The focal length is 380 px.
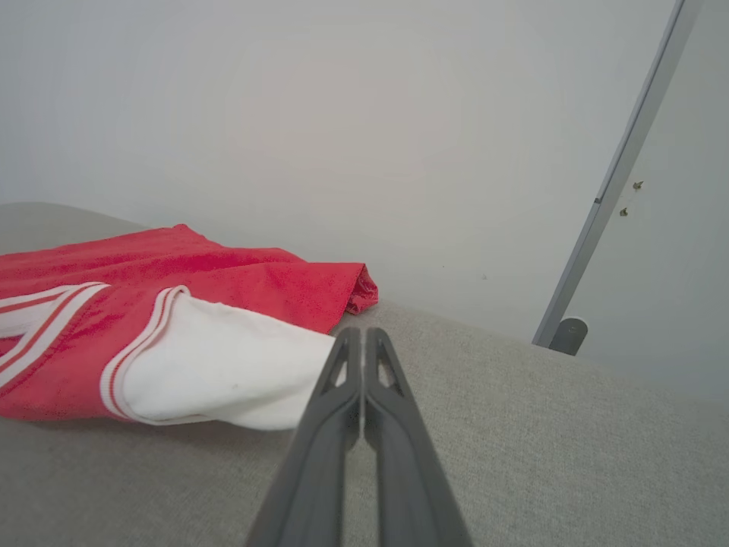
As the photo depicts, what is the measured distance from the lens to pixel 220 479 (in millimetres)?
209

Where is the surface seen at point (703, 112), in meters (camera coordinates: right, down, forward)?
(0.372, -0.176, 0.398)

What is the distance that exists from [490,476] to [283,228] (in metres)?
0.496

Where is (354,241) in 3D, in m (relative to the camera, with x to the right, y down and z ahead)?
(-0.017, -0.051, 0.599)

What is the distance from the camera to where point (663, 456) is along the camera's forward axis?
0.263m

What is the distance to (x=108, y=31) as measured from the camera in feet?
1.786

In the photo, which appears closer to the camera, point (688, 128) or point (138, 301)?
point (138, 301)

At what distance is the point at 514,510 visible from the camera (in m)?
0.215

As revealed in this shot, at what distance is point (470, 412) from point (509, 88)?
1.169 feet

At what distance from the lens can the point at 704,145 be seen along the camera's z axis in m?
0.413

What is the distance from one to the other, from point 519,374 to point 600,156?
0.919 ft

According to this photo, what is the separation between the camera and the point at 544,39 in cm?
38.8

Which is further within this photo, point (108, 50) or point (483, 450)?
point (108, 50)

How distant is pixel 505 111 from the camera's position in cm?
43.5

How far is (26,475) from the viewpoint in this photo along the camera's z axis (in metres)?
0.199

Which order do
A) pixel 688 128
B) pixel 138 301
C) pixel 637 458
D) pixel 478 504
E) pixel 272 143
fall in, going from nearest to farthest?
pixel 138 301 → pixel 478 504 → pixel 637 458 → pixel 688 128 → pixel 272 143

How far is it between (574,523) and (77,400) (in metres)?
0.273

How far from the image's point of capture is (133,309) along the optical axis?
6.84 inches

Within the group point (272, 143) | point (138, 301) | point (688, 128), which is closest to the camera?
point (138, 301)

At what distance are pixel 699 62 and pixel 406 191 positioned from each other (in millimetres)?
345

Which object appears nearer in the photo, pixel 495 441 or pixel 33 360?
pixel 33 360

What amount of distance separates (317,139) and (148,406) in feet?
1.497

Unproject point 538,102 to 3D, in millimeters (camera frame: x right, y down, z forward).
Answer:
(195, -192, 418)
